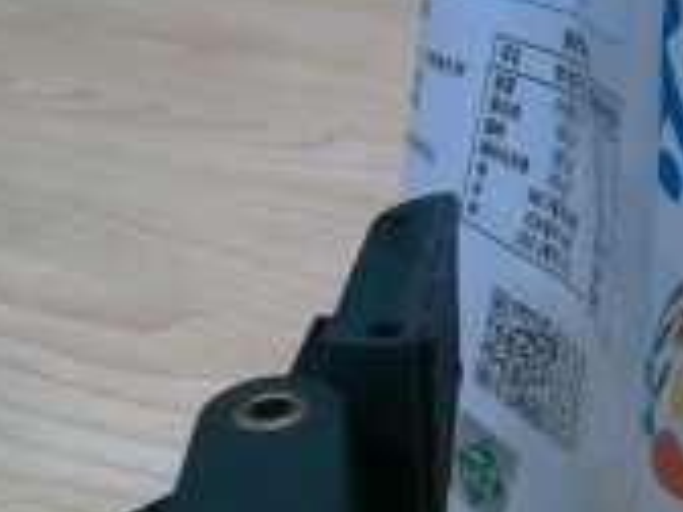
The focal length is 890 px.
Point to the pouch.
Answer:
(575, 160)

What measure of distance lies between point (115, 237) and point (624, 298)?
0.786 feet

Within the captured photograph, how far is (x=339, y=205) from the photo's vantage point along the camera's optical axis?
29.5cm

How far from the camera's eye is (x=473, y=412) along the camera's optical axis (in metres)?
0.107

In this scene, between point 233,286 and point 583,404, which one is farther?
point 233,286

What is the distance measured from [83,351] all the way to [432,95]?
172 mm

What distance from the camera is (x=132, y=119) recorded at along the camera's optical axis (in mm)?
367

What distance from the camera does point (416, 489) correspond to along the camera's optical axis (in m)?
0.076

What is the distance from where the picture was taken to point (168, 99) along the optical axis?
37.8 cm

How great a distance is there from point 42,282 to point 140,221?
3.6cm

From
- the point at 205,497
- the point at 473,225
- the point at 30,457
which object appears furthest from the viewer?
the point at 30,457

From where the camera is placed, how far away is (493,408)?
10.2 cm

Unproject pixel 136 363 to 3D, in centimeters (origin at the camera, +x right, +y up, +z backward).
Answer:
(-5.3, -2.9, -25.1)

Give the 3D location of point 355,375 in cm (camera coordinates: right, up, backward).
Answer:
(0.2, -1.0, -7.5)

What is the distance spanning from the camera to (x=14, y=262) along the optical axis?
30.0cm

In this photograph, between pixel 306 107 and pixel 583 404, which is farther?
pixel 306 107

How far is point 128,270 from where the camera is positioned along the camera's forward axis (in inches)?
11.24

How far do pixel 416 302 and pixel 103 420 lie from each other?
17.4 cm
